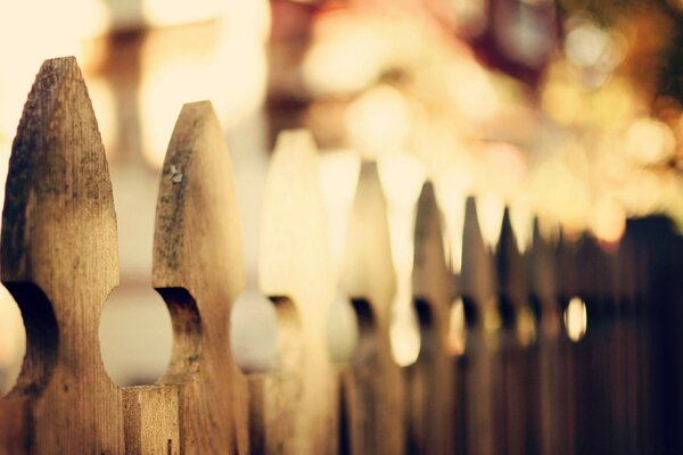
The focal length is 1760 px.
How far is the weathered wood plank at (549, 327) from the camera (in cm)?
177.7
